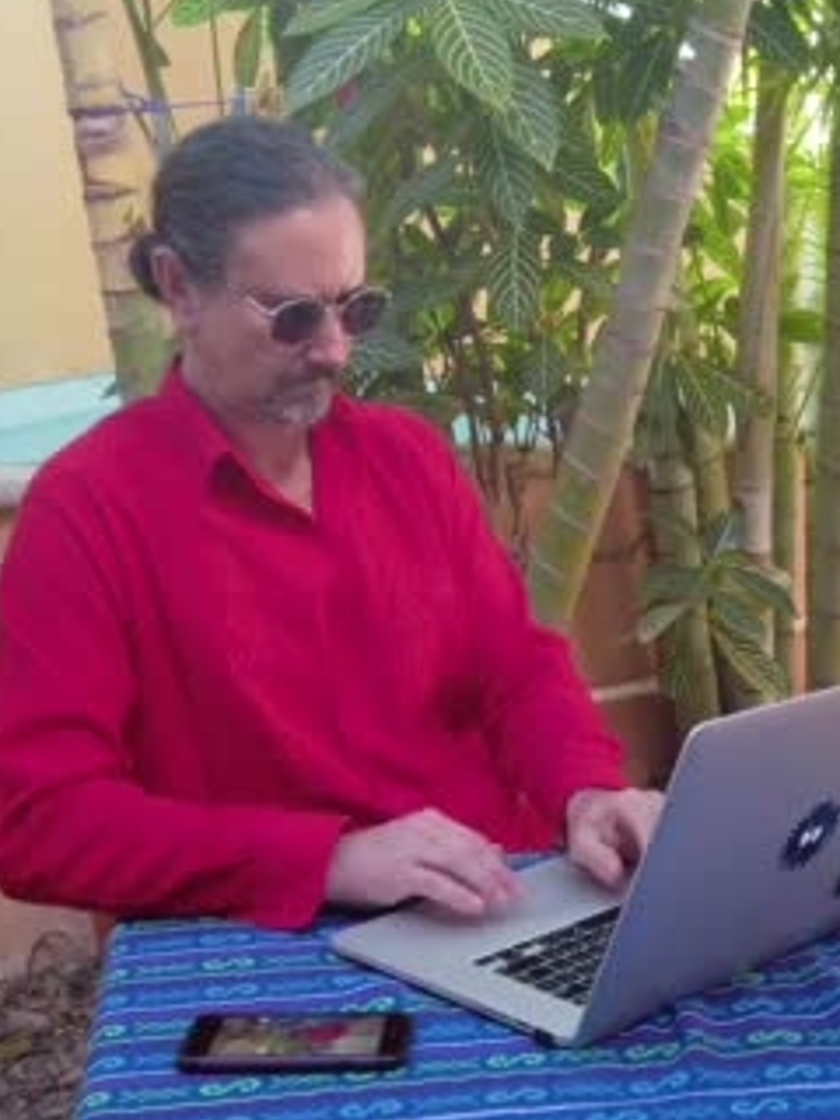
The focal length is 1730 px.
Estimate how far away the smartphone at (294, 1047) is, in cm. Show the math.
Edge pixels: (181, 1044), (411, 1044)
Real size across the view ≈ 14.3 cm
Size in the image = 411 - 181 = 230 px
Distance from the camera = focal length * real size / size in the image = 1730 * 14.3 / 230 = 107.6 cm
